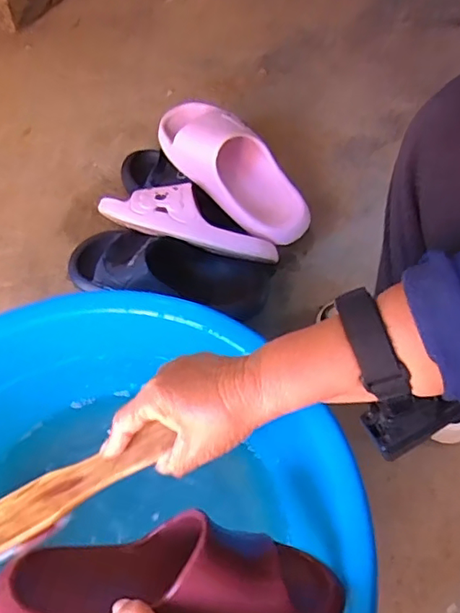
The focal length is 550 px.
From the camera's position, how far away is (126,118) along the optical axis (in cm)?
89.8

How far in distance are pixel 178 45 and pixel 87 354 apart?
2.245 ft

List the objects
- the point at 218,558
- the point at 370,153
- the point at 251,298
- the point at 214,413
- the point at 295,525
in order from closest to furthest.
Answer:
the point at 214,413 < the point at 218,558 < the point at 295,525 < the point at 251,298 < the point at 370,153

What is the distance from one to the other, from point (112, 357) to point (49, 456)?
0.462ft

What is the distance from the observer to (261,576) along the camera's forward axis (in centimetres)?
38.1

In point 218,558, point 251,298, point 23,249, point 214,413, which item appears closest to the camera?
point 214,413

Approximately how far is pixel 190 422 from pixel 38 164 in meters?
0.671

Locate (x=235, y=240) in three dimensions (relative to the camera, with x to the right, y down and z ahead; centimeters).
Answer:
(0.6, -8.4, 69.3)

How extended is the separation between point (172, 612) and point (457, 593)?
0.344 metres

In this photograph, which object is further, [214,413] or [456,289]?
[214,413]

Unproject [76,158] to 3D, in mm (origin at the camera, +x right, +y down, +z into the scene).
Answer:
(-244, -235, 869)

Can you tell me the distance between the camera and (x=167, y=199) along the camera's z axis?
697mm

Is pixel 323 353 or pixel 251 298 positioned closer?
pixel 323 353

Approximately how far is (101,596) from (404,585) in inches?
12.71

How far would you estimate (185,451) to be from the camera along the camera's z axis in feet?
1.171

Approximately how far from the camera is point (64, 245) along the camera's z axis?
2.624 feet

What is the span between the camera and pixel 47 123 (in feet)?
3.006

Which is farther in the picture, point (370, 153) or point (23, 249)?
point (370, 153)

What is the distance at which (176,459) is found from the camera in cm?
36.3

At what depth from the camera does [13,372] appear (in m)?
0.560

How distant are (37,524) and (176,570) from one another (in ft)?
0.364

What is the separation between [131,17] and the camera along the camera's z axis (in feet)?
3.439

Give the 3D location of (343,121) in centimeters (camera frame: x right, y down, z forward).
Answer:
(18.9, -31.0, 92.1)
